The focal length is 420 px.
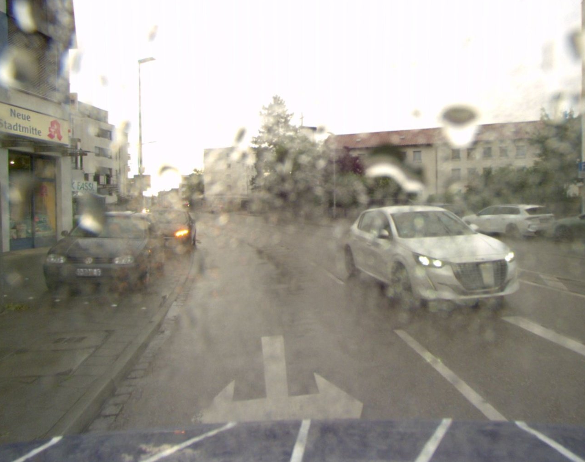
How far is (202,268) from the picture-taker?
1128 cm

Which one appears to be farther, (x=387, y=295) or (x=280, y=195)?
(x=280, y=195)

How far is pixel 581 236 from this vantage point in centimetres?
1473

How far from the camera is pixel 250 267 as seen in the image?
11317mm

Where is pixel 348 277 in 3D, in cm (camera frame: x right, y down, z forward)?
(124, 98, 895)

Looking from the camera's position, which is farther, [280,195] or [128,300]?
[280,195]

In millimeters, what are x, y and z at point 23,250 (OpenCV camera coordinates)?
(-8259, 585, 13258)

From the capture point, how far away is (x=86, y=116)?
5890cm

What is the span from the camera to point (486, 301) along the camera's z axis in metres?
6.43

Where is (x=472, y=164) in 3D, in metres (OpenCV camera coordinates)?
(23.24, -8.51, 52.08)

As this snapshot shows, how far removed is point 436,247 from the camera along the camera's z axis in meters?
6.47

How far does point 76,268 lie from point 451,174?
173ft

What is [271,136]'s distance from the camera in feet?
190

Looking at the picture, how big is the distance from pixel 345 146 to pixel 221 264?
40440 mm

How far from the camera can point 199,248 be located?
16495 millimetres

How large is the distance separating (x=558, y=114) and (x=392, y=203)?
49.0 feet

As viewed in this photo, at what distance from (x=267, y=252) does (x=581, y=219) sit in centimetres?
1142

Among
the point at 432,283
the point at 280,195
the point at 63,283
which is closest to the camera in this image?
the point at 432,283

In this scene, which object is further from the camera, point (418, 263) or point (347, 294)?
point (347, 294)

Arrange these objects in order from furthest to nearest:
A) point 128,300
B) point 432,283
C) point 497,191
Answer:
point 497,191, point 128,300, point 432,283

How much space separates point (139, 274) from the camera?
757 cm

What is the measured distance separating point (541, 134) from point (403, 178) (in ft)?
39.4

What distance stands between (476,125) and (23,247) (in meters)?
55.5
